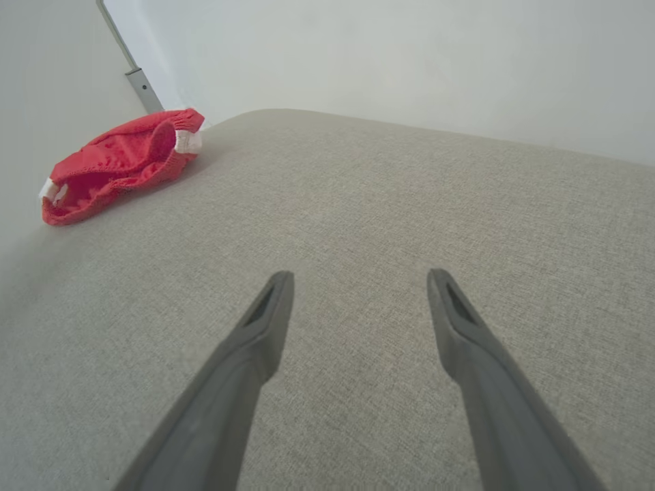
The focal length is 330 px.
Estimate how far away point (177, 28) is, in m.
0.777
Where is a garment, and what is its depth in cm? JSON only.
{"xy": [119, 161], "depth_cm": 39.3}
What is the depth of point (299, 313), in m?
0.203
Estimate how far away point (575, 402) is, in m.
0.143
